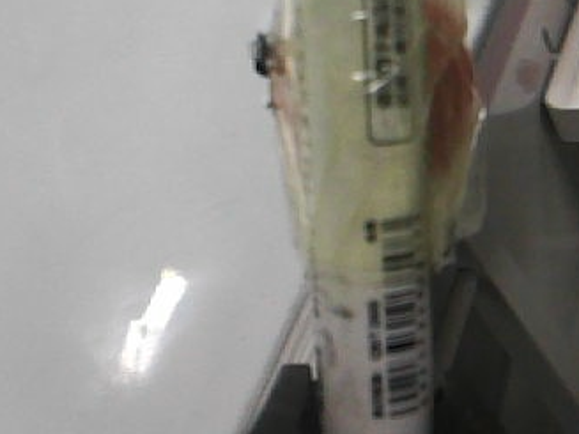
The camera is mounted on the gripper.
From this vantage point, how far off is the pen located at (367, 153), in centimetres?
9.6 cm.
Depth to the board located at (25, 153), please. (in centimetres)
23.0 cm.
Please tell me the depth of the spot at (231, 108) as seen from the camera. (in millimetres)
252 mm.
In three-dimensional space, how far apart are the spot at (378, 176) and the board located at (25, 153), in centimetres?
15.4 cm.
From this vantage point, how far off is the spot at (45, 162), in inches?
9.1 in.
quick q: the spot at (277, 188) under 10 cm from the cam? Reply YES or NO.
NO.
